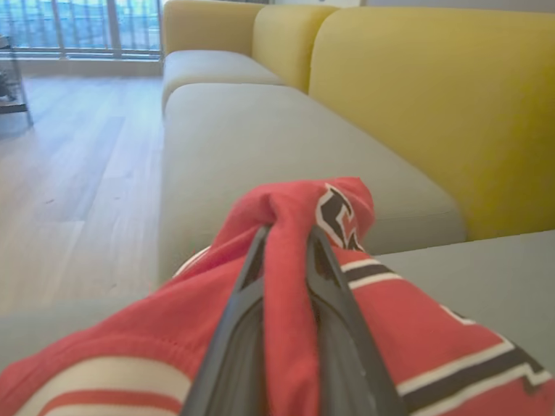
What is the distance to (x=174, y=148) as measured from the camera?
844 millimetres

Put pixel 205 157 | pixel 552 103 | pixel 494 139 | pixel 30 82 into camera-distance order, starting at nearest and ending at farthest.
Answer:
pixel 552 103 → pixel 494 139 → pixel 205 157 → pixel 30 82

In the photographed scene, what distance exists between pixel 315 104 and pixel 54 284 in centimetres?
97.8

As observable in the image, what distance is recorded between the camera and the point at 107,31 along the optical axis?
336.2 centimetres

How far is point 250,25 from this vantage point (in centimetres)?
254.5

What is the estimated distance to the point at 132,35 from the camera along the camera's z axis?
342.0 centimetres

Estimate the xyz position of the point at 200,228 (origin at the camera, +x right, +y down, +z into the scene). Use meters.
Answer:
(-0.120, 0.032, 0.562)

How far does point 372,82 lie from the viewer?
105.5cm

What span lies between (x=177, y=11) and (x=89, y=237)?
2045 mm

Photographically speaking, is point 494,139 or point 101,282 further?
point 101,282

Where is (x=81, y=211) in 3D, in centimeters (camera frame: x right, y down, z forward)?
(-67.9, 1.1, 124.3)

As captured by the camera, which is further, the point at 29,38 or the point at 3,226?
the point at 29,38

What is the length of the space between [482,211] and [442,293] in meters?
0.40

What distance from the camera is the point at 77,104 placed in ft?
7.97

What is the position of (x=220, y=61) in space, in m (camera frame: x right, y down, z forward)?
(-0.315, -0.822, 1.987)

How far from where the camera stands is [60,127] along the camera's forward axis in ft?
6.49

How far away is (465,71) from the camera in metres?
0.71

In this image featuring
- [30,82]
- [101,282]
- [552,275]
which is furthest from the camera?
[30,82]

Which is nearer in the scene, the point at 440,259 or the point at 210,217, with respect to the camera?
the point at 440,259

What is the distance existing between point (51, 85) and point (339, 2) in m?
2.37

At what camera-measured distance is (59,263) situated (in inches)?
39.53

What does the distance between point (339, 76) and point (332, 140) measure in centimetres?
49.4

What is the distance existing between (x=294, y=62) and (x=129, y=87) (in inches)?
74.64
